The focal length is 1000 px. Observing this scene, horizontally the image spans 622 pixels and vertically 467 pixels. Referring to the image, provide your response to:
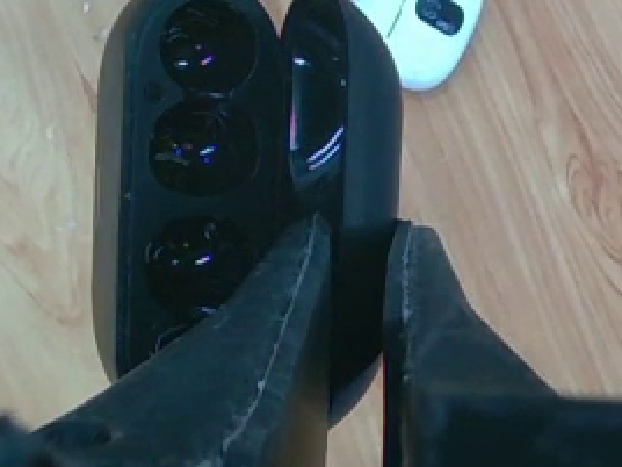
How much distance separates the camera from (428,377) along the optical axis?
0.285 ft

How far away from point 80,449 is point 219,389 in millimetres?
18

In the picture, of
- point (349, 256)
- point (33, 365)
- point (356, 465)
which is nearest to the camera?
point (349, 256)

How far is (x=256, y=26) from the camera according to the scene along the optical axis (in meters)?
0.145

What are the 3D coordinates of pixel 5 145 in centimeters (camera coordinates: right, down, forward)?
(-9.9, -3.0, 33.3)

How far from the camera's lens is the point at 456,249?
1.224ft

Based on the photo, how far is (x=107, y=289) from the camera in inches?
5.77

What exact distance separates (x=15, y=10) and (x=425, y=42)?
0.139 meters

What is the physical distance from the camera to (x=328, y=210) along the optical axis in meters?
0.141

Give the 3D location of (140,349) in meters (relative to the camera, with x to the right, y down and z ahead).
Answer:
(-0.024, 0.016, 0.145)

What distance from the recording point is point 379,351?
0.467ft

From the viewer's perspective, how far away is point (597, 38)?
0.386 m

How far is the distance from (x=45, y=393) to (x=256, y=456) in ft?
0.892

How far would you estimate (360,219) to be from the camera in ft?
0.459

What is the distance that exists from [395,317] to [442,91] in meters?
0.274

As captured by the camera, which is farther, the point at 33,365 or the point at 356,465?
the point at 356,465

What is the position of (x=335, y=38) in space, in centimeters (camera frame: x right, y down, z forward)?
(0.4, -2.8, 13.9)

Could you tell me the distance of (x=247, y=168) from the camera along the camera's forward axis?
145mm

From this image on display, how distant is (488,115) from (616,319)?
0.096 metres

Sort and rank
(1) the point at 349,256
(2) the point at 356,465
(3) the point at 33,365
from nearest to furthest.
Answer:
(1) the point at 349,256 < (3) the point at 33,365 < (2) the point at 356,465

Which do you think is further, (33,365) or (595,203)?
(595,203)

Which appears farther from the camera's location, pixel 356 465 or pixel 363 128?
pixel 356 465

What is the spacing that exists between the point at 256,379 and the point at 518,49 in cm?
31.0
